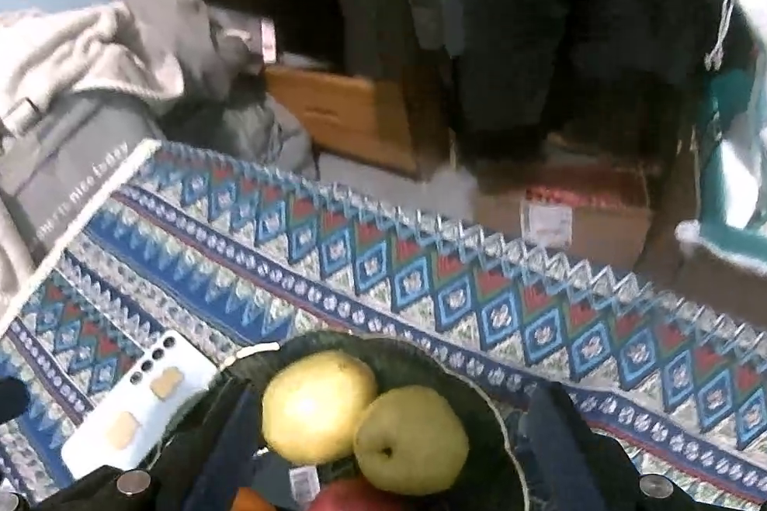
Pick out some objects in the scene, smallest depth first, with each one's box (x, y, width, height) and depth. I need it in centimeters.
1. yellow-green pear: [353, 385, 116, 110], 22.9 cm
2. cardboard box: [474, 161, 178, 110], 63.5 cm

